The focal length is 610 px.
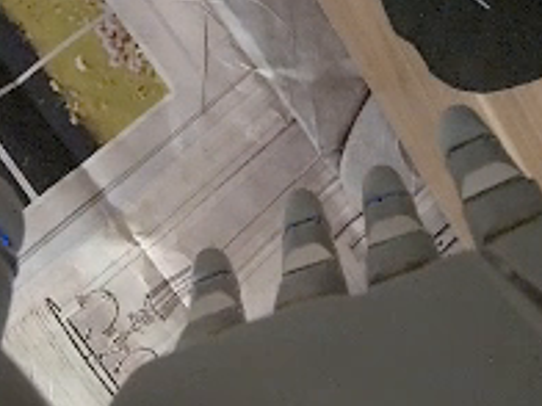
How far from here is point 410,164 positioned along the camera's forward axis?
529 mm

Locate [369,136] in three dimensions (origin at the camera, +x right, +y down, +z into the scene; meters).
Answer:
(0.079, -0.052, 0.516)

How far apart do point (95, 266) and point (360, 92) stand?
0.813 feet

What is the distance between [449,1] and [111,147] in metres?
0.261

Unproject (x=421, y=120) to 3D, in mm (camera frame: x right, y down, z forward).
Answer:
(106, -56, 449)

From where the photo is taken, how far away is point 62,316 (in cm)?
44.0

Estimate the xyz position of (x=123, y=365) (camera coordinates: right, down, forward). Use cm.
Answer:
(-11.1, 10.9, 45.4)

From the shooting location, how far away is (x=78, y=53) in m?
0.448

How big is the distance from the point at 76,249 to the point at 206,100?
0.142 m

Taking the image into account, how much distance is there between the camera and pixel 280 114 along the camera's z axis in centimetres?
48.7

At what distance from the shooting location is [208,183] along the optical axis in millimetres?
468

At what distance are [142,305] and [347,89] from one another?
227 mm

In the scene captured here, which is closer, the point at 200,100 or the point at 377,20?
the point at 377,20

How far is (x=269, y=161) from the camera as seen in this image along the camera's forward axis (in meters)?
0.485

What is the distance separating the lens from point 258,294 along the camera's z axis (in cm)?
48.2

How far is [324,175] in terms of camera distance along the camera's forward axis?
19.81 inches

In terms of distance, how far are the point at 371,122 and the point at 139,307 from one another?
232 mm

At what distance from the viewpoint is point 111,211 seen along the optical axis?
44.6 centimetres

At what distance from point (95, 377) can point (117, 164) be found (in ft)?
0.471
